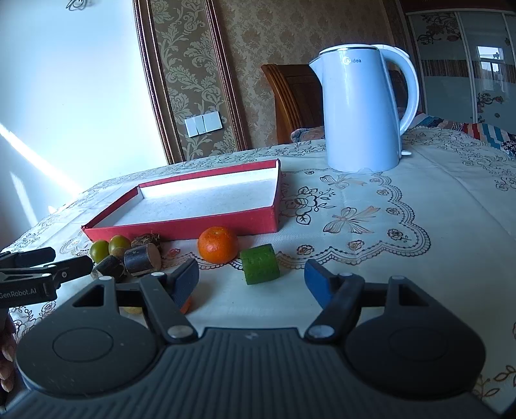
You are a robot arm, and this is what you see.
**Question:** Flicking between left and right images of a stereo camera here, which would appear to jump more: the pale blue kettle or the green cucumber chunk?
**Answer:** the green cucumber chunk

**Question:** If you packed items into a bag while scanning the picture left to right, would the green cucumber chunk go in after the pale blue kettle?
**Answer:** no

**Question:** Should the photographer's focus distance for the green cucumber chunk be set farther or nearer compared with that for the pale blue kettle?
**Answer:** nearer

**Question:** If you cut the picture in two and binned the half with the pale blue kettle, which half, right or left, did you bin?
**Answer:** right

